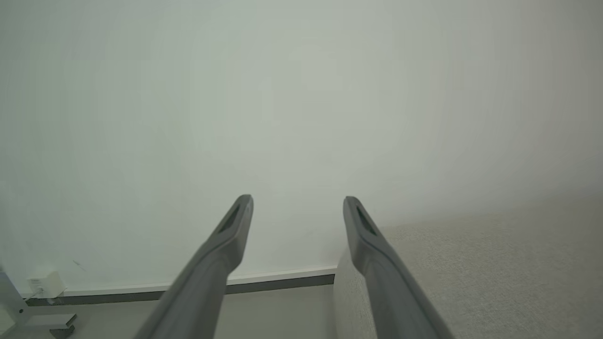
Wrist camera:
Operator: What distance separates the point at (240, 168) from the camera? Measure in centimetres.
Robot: 64.8 cm
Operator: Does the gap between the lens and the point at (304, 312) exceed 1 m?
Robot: no
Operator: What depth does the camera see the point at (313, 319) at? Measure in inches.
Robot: 26.6 in
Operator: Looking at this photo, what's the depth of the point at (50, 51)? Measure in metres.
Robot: 0.548 m
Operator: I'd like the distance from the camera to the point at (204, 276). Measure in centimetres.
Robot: 7.0 cm
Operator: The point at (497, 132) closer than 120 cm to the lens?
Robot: yes
